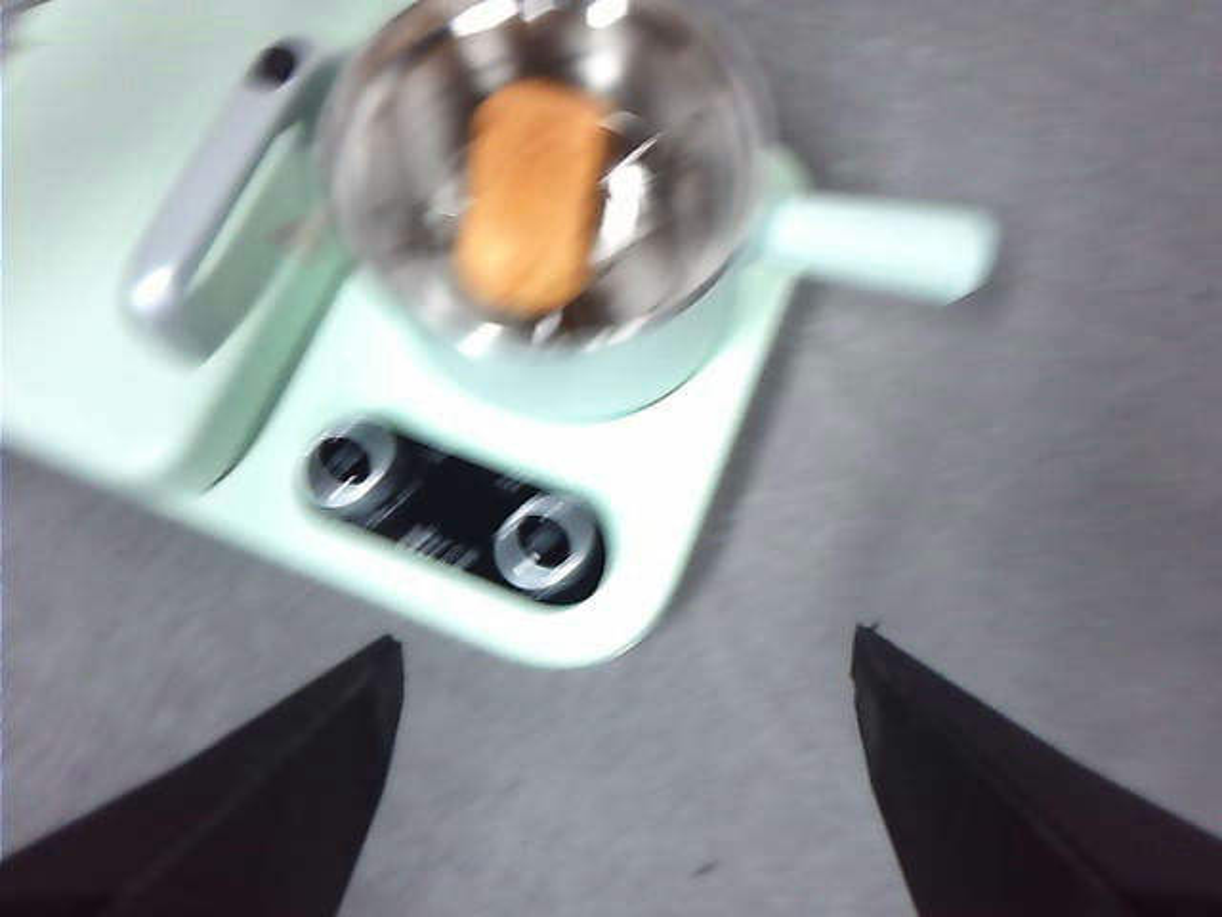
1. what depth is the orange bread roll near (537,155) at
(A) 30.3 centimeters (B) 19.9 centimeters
(A)
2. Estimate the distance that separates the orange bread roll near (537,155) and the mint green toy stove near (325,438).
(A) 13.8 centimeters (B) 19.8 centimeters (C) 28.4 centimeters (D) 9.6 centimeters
(A)
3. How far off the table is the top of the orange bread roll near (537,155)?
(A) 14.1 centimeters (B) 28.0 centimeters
(A)
